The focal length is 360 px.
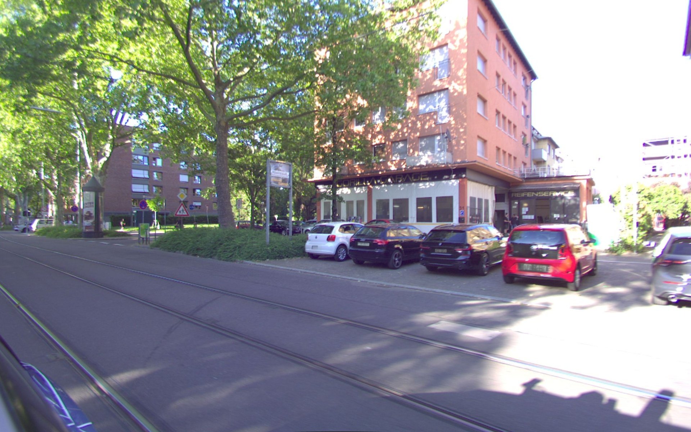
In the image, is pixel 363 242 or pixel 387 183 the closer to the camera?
pixel 363 242

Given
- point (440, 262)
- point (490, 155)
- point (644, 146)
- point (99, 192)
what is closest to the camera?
point (440, 262)

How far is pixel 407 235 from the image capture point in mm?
12276

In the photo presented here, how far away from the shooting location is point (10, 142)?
3355 centimetres

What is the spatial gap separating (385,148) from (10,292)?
2276 centimetres

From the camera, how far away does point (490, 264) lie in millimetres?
10382

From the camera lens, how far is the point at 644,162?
141 ft

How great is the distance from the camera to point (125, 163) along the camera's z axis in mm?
73858

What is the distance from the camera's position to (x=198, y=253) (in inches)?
633

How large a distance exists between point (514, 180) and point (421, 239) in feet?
75.4

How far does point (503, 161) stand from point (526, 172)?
345 cm

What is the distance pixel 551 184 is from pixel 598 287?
77.6 ft

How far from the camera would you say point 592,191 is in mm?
32927

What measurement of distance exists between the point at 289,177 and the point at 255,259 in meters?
3.74

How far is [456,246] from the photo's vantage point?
9991mm

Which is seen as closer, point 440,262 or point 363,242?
point 440,262

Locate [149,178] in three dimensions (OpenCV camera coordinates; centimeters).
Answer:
(-4111, -769, 7739)

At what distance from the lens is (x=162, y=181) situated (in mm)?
79482

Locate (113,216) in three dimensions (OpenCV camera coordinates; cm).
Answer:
(-4114, 38, 6523)

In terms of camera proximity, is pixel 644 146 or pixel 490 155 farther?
pixel 644 146

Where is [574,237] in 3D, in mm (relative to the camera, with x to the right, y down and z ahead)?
(5371, 514, 8209)

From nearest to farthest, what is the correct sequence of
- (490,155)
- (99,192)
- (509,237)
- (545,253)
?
(545,253)
(509,237)
(490,155)
(99,192)

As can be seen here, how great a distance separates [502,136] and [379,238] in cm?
2194
